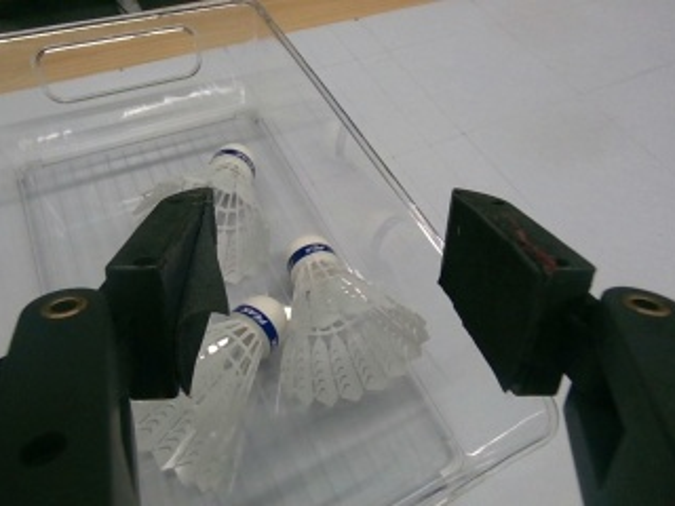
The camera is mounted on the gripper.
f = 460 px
Query: From where this photo was taken, how far away is the point at (657, 157)? (Unit: centimeters) Answer in a sentence.
Result: The point at (657, 157) sits about 34.2 centimeters away.
Query: Depth reading at the point at (600, 211)? (Unit: centimeters) Tell me briefly.
Result: Somewhere near 30.4 centimeters.
Query: how far away is the point at (237, 28) from the camera in this shot
(Unit: centimeters) Tell me briefly.
Result: About 25.4 centimeters.
Query: camera to the point at (505, 304) distance pls
(Unit: centimeters) Tell me briefly.
Result: Close to 8.9 centimeters.
